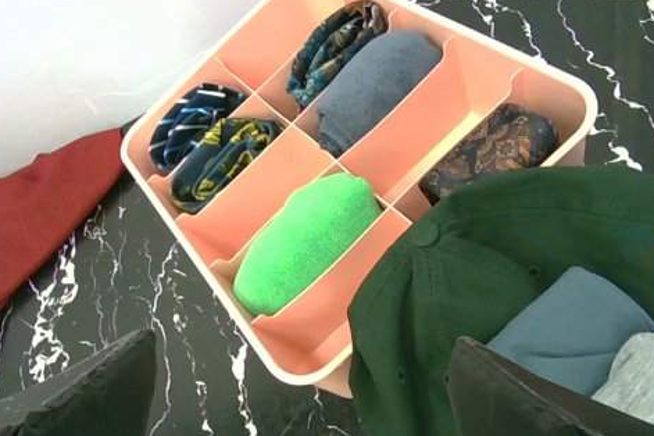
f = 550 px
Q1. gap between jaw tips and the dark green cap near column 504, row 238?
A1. 15.7 cm.

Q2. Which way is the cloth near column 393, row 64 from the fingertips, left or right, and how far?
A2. Right by 6.6 cm.

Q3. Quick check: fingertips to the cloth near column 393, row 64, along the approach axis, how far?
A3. 27.0 cm.

